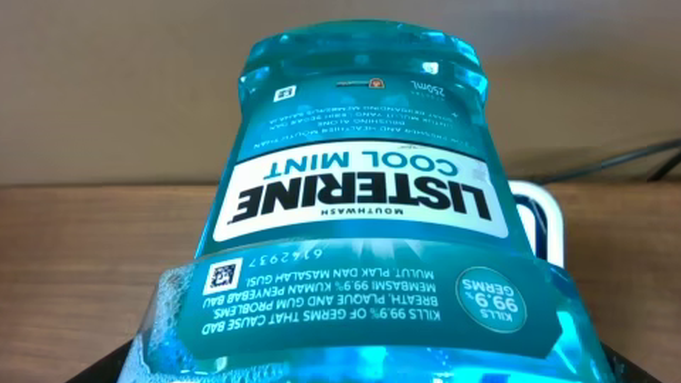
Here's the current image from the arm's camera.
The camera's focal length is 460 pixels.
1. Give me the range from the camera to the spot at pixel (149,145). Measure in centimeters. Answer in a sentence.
The depth of the spot at pixel (149,145) is 45.2 cm.
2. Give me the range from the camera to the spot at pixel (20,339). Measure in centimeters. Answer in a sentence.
The depth of the spot at pixel (20,339) is 48.4 cm.
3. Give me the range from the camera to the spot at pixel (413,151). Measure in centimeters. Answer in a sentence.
The depth of the spot at pixel (413,151) is 9.2 cm.
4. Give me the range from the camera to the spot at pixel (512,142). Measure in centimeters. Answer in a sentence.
The depth of the spot at pixel (512,142) is 31.5 cm.
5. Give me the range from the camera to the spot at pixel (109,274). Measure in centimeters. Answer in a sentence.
The depth of the spot at pixel (109,274) is 47.5 cm.
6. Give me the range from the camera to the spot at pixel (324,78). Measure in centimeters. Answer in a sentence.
The depth of the spot at pixel (324,78) is 11.0 cm.
